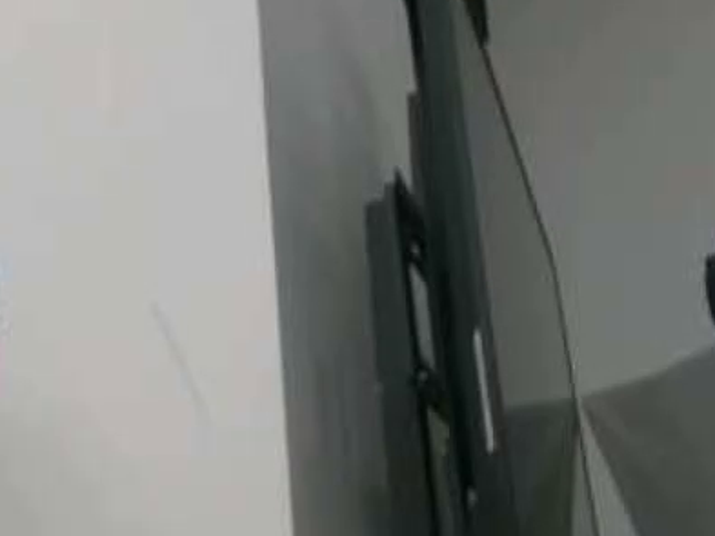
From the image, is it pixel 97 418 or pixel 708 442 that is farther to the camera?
pixel 708 442

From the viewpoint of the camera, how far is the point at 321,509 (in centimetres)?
92.9

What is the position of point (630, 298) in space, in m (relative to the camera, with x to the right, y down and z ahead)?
(0.774, 0.061, 2.621)

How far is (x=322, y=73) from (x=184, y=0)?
228mm

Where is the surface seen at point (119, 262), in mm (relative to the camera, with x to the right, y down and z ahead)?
(-271, -5, 984)

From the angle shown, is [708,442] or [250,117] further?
[708,442]

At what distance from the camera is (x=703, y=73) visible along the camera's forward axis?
8.783 ft

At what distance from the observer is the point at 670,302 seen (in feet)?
8.477

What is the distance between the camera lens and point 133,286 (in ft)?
3.190

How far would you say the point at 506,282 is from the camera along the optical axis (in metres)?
0.929

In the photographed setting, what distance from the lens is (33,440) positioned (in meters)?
0.976

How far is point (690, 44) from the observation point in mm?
2705

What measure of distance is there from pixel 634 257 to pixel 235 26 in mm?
1902

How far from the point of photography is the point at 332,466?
0.972 metres

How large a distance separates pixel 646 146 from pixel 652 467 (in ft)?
4.006

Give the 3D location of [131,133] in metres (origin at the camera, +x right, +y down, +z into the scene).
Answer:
(-0.265, -0.119, 1.011)

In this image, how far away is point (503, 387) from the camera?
2.518 feet

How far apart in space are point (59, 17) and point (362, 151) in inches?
18.25

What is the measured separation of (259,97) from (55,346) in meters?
0.317

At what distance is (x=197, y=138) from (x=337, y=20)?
396 millimetres
